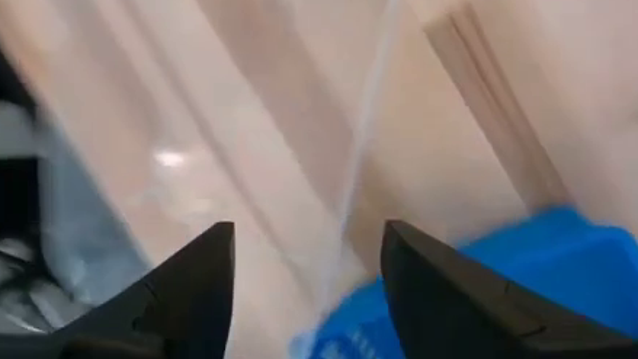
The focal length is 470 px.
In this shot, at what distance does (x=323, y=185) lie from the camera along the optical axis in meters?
0.261

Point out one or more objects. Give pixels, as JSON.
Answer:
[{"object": "clear basket", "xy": [275, 115]}]

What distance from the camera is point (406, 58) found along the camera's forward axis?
223 millimetres

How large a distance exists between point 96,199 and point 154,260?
0.196 feet

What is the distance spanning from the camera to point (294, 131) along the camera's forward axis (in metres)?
0.253

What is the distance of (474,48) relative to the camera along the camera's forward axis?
0.214m

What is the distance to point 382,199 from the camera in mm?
254

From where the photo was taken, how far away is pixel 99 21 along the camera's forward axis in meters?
0.263

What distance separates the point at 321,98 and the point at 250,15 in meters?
0.056

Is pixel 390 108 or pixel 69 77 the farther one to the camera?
pixel 69 77

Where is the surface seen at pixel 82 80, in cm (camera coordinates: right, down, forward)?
(-15.1, -6.3, 28.3)

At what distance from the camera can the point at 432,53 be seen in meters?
0.219

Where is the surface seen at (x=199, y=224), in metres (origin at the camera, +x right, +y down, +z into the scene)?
(-0.077, 0.029, 0.297)

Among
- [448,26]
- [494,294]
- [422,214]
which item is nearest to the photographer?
[494,294]

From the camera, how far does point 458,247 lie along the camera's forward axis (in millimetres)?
251

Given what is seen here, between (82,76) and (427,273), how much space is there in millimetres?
271

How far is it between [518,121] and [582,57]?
35mm

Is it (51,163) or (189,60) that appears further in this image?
(51,163)
